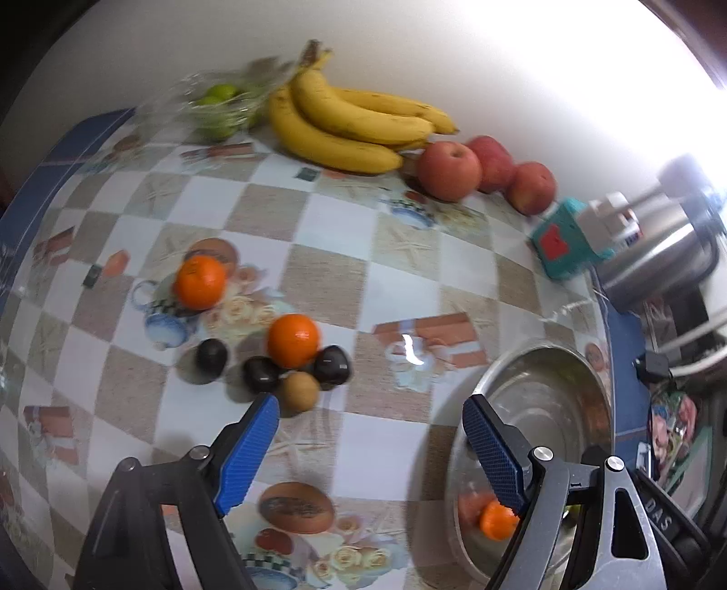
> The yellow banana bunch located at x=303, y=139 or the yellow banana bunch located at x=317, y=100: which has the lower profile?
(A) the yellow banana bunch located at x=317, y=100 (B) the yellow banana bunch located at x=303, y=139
(B) the yellow banana bunch located at x=303, y=139
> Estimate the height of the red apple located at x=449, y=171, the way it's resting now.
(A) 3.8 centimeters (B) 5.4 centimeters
(B) 5.4 centimeters
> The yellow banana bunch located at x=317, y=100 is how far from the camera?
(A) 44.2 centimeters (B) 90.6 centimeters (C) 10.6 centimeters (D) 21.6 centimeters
(D) 21.6 centimeters
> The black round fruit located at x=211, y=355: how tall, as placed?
2.3 centimeters.
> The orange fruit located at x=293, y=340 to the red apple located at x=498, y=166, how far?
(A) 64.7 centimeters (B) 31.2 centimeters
(B) 31.2 centimeters
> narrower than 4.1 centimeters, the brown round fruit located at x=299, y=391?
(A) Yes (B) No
(A) Yes
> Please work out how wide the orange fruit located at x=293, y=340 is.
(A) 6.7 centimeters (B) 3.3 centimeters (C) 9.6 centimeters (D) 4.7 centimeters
(B) 3.3 centimeters
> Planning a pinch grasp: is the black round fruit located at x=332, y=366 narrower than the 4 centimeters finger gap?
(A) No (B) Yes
(B) Yes
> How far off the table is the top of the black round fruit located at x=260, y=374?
1.9 centimeters.
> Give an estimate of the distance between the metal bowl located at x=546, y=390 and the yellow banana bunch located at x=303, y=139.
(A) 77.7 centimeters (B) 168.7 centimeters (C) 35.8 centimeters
(C) 35.8 centimeters
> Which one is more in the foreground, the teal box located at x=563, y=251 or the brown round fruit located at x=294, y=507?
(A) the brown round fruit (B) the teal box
(A) the brown round fruit
